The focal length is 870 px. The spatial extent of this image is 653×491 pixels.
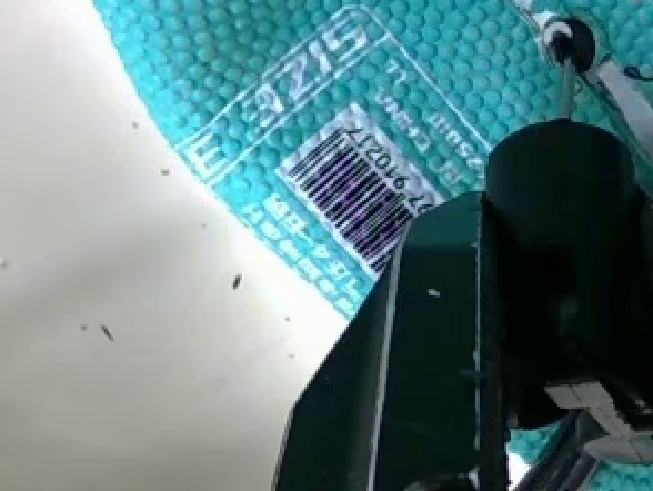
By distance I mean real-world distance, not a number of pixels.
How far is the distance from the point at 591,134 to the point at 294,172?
0.042 meters

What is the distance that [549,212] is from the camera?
8.5cm

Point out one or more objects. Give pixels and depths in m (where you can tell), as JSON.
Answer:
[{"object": "black fitting", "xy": [560, 189], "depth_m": 0.086}, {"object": "thin needle", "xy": [569, 89]}]

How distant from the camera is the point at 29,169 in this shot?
0.201 meters

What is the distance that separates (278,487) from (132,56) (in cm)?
6.5

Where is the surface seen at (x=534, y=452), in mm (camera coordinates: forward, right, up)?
(111, 27, -26)

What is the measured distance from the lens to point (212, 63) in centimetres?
11.2

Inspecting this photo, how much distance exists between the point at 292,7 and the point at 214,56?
0.46 inches

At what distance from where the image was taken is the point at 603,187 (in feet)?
0.282

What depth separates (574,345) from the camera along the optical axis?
8.1cm

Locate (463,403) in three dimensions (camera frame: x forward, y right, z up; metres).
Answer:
(0.064, 0.010, -0.011)

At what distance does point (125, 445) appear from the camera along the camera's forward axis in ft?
0.662

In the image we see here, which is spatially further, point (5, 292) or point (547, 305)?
point (5, 292)

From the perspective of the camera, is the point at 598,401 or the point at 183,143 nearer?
the point at 598,401

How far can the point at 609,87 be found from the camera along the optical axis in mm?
106

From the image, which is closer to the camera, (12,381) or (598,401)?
(598,401)

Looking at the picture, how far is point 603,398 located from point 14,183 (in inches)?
6.04

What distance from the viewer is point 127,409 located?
7.91 inches
